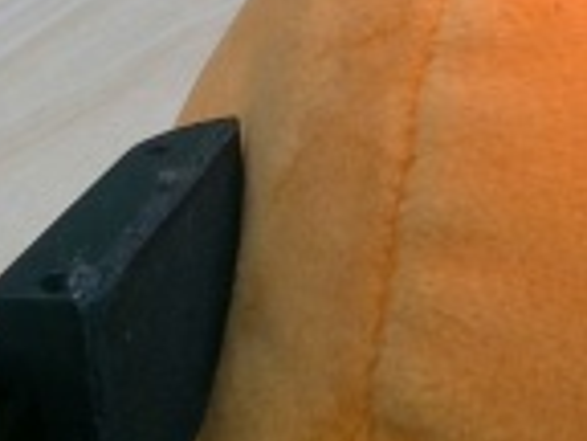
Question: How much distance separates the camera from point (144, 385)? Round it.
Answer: 8 centimetres

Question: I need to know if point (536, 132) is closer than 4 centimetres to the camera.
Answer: No

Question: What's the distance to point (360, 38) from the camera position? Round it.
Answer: 8 centimetres

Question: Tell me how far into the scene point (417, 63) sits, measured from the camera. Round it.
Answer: 8 centimetres

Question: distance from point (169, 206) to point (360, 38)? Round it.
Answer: 2 centimetres

